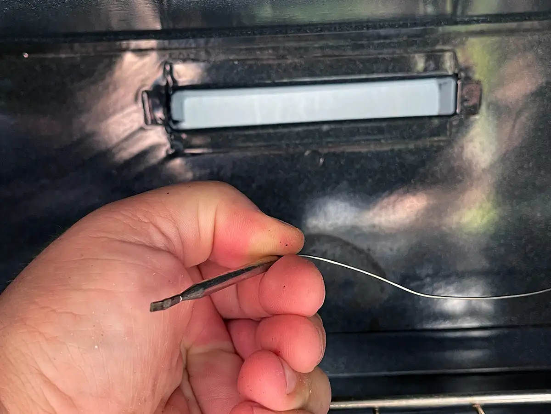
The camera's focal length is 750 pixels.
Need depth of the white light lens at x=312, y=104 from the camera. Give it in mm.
299 millimeters
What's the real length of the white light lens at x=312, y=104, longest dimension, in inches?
4.4 inches
